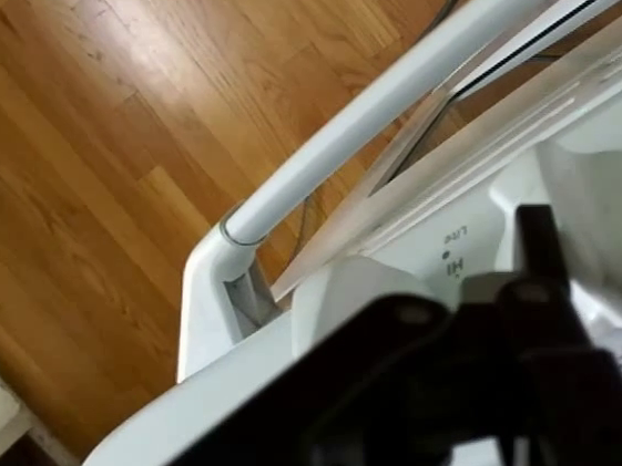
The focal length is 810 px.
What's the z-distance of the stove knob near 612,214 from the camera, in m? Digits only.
0.169

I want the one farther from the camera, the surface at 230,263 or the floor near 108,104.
floor near 108,104

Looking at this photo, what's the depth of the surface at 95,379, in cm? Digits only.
168.8

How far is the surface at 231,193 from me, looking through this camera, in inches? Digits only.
53.8

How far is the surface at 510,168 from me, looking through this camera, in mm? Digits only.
180

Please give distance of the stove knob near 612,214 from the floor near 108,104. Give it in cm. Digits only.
128.6

